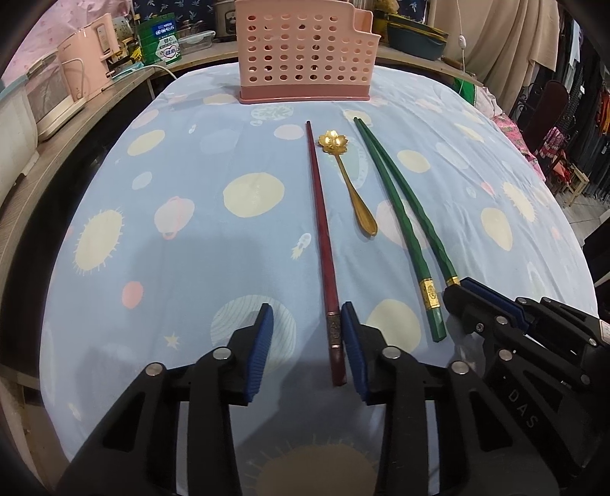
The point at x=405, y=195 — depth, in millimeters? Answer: 175 mm
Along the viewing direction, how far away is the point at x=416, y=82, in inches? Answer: 15.0 in
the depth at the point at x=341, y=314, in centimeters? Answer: 11.9 cm
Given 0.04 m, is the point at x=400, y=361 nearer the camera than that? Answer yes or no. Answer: no
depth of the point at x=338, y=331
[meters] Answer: 0.118 m
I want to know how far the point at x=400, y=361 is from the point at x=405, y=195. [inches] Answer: 5.6 in
